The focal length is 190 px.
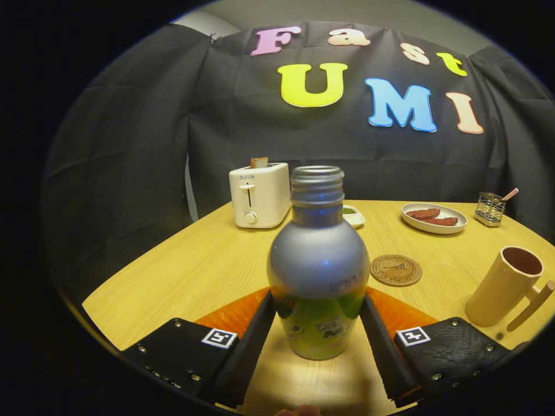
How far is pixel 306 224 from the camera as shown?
9.7cm

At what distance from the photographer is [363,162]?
0.69m

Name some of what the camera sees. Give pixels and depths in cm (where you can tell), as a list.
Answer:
- cup (504, 286)
- bottle (317, 266): 8.7 cm

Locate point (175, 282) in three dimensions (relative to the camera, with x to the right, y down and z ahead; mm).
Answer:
(-193, 146, 282)

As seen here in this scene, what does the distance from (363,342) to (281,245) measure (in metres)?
0.16

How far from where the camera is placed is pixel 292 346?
130 millimetres

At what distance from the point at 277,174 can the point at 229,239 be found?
209 mm

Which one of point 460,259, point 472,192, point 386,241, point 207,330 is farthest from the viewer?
point 472,192

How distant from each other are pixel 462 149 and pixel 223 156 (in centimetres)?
114.4

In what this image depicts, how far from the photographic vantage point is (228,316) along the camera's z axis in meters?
0.10

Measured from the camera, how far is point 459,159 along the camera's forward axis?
54.8 cm

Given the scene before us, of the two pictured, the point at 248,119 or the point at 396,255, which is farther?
the point at 248,119

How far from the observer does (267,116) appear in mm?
730

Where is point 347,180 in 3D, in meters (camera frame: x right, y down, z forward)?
(0.280, -0.131, 0.721)

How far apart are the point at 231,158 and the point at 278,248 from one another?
0.80 metres

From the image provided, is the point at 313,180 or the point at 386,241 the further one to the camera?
the point at 386,241

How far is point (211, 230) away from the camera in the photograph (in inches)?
20.13

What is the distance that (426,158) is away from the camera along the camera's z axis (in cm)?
60.6
